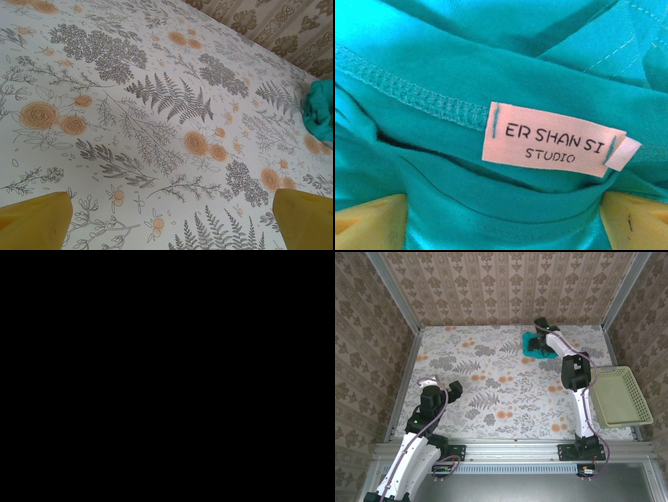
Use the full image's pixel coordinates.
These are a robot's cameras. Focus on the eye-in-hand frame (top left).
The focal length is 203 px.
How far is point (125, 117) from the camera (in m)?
0.29
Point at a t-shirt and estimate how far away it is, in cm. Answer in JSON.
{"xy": [320, 112], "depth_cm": 43.4}
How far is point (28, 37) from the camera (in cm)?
28.8
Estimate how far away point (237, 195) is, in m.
0.30
